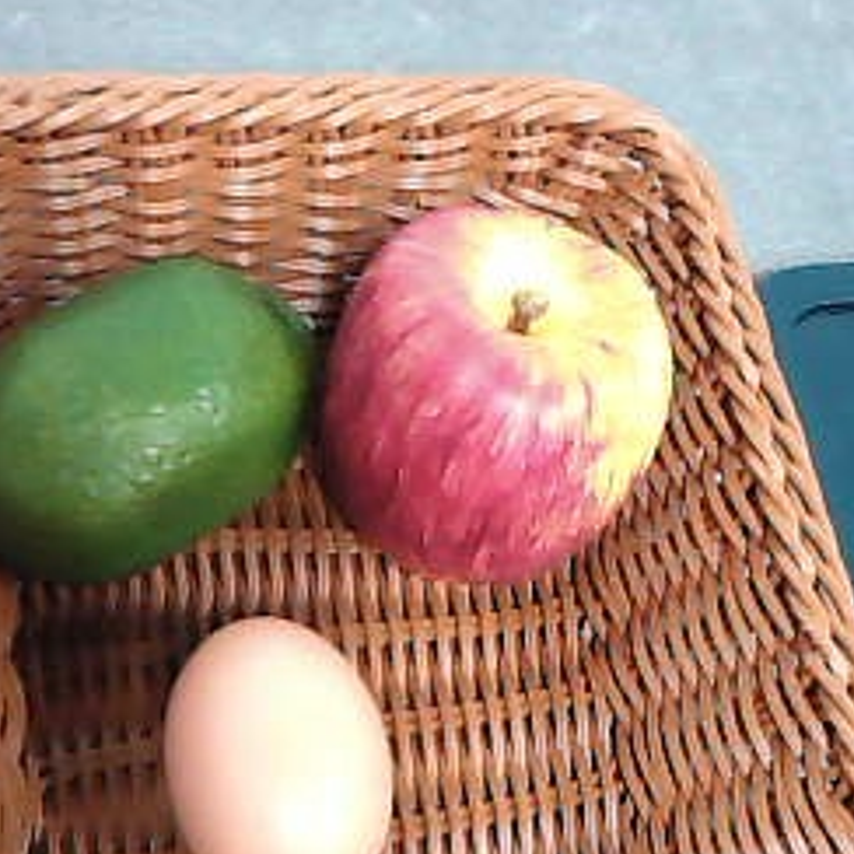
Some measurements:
Operator: If this photo were rotated 180 degrees, would the green fruit at [141, 411] end up to the left or right of the apple at [502, 369]?
Robot: right
Operator: Which direction, left or right, would the egg at [274, 733] need to go to end up on the other side of the green fruit at [141, 411] as seen by the camera?
Robot: left
Operator: Mirror the photo across its vertical centre line. From the egg at [274, 733], which way is the apple at [502, 369] now, left or right?
Robot: left
